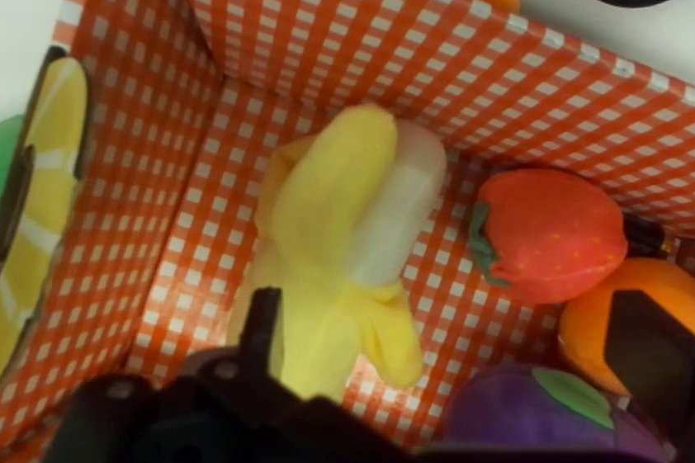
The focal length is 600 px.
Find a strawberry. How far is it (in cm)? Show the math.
Pixel: (555, 233)
Edge pixels: (468, 236), (625, 236)
Size in the image = 625 - 468 = 157 px
True size ~ 5.3 cm
Depth = focal length * true size / size in the image = 600 * 5.3 / 157 = 20.3 cm
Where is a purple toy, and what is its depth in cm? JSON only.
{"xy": [529, 408], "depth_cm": 21.1}
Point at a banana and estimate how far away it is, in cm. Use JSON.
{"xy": [323, 238], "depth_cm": 18.6}
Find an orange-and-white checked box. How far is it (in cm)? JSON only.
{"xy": [141, 139], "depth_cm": 19.7}
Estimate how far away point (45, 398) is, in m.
0.199
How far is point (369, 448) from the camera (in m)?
0.088
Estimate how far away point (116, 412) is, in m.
0.102
